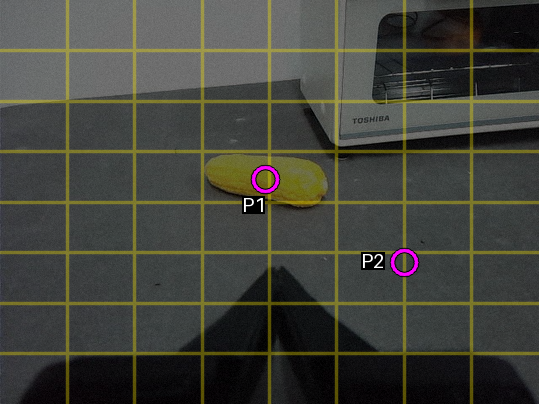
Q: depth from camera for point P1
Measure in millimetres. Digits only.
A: 363
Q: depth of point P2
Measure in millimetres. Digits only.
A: 301
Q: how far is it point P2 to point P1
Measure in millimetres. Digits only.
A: 145
